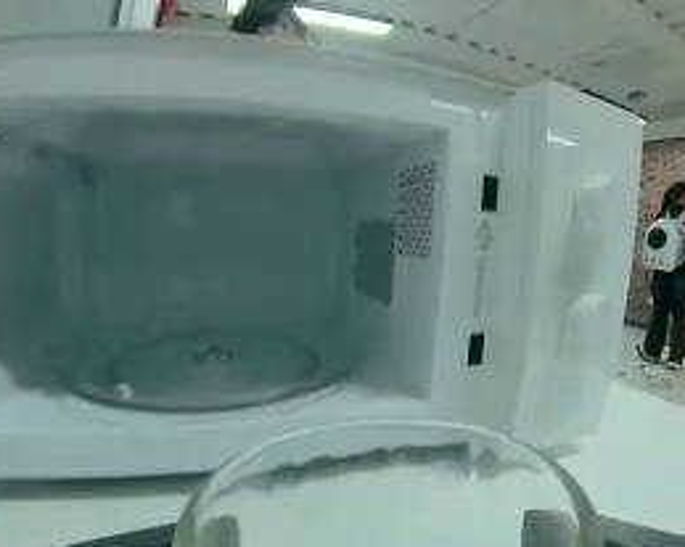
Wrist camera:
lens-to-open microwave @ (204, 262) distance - 0.425 meters
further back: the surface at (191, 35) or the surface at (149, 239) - the surface at (149, 239)
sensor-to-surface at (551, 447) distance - 0.264 meters
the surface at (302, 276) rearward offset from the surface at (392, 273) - 0.149 meters
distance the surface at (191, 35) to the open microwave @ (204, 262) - 0.274 meters
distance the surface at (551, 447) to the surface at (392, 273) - 0.186 meters
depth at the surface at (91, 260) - 0.389 meters
